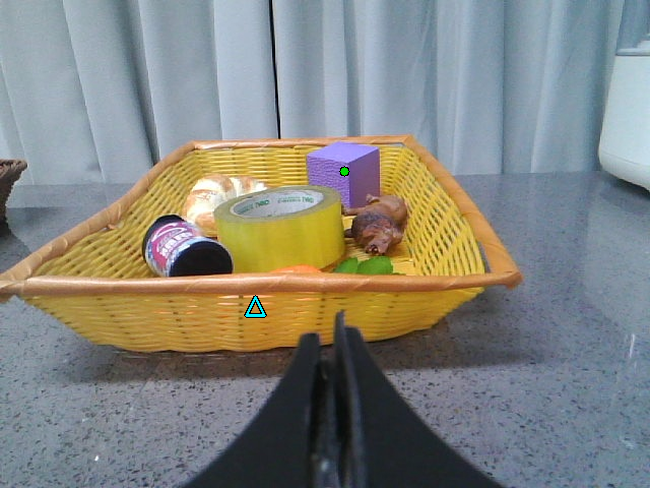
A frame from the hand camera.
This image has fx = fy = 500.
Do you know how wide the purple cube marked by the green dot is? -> 8.1 cm.
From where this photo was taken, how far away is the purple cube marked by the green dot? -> 52.3 cm.
